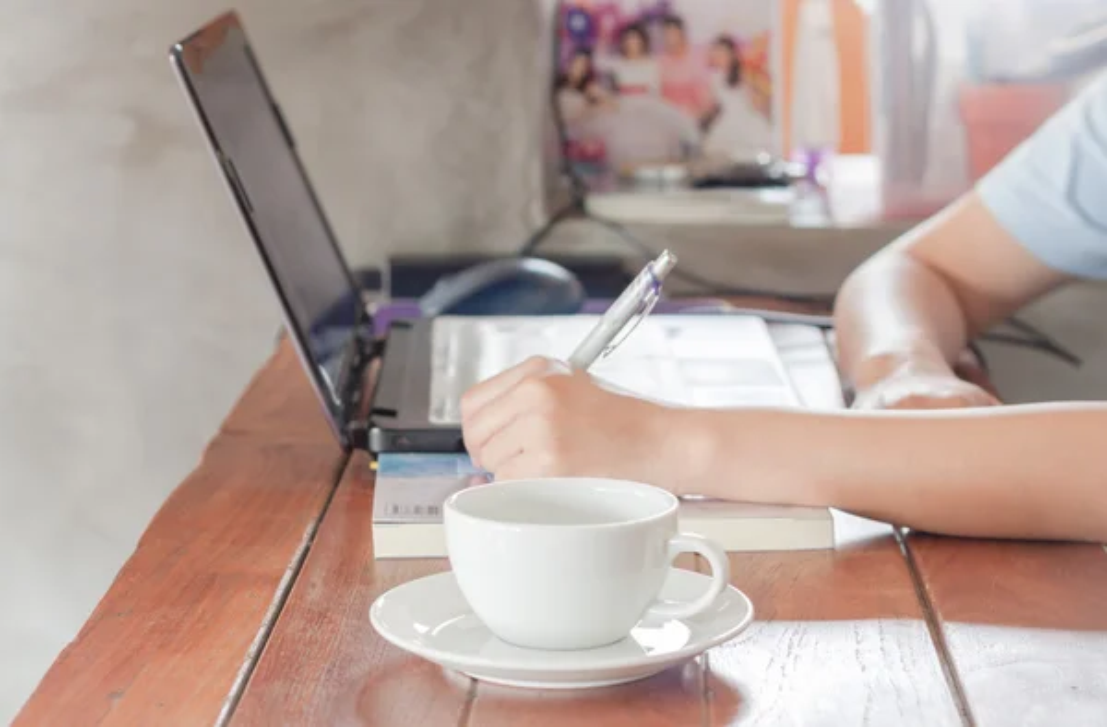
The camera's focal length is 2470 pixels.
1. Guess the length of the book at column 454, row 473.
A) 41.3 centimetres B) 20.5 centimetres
B
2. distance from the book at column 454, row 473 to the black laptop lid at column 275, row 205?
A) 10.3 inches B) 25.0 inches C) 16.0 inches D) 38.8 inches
A
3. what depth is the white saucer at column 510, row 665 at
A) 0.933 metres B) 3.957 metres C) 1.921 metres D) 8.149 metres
A
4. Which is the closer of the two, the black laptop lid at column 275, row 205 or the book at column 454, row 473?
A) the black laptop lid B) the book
B
